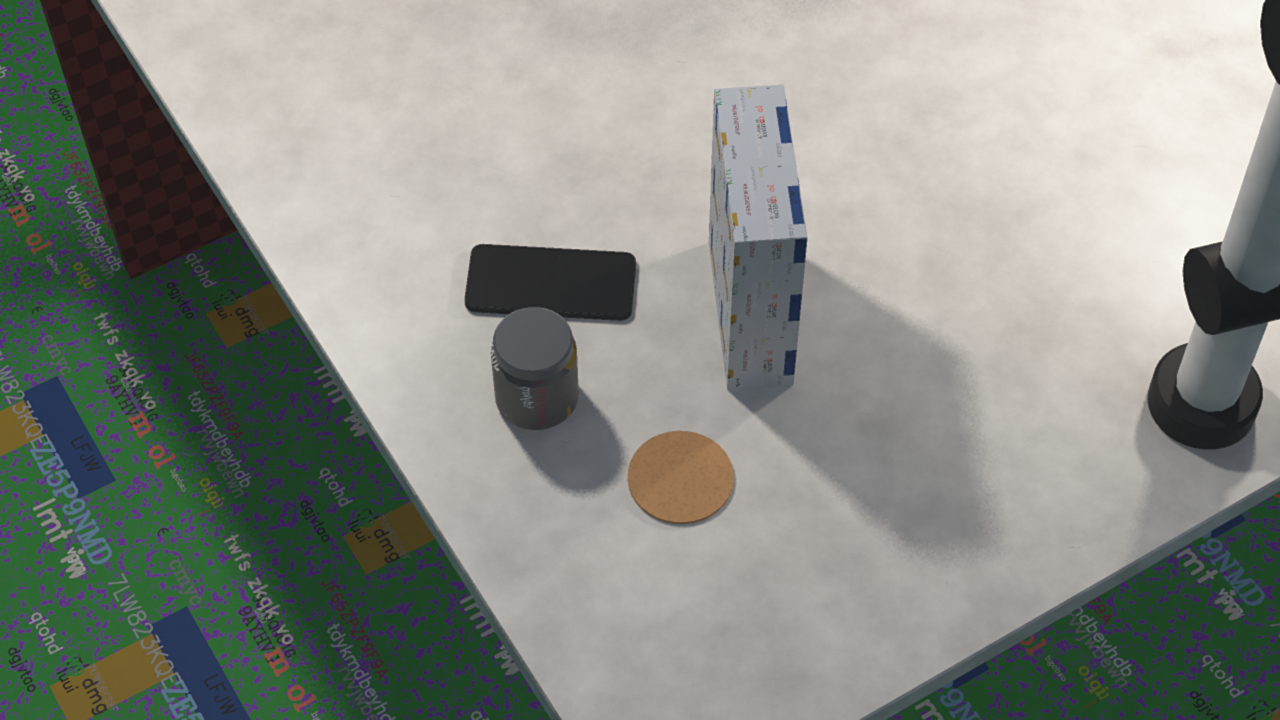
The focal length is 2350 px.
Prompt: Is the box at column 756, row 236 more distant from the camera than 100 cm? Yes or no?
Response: Yes

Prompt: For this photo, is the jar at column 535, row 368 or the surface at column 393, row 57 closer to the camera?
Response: The jar at column 535, row 368

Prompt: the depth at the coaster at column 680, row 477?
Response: Roughly 207 cm

